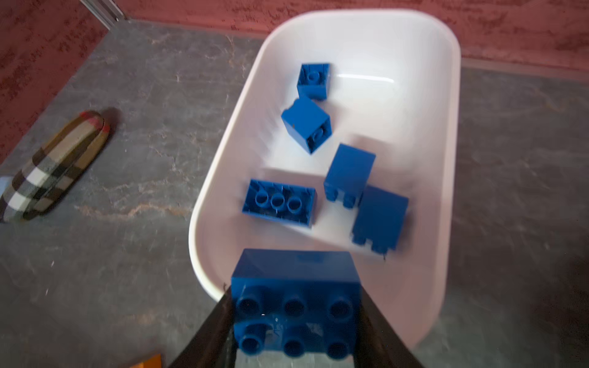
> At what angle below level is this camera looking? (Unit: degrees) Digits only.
67
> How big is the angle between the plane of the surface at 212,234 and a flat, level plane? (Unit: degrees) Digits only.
76
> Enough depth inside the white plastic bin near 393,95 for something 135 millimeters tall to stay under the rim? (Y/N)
N
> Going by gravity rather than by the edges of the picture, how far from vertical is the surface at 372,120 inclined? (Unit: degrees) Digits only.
88
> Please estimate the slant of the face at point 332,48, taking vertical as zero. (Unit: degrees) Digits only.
10
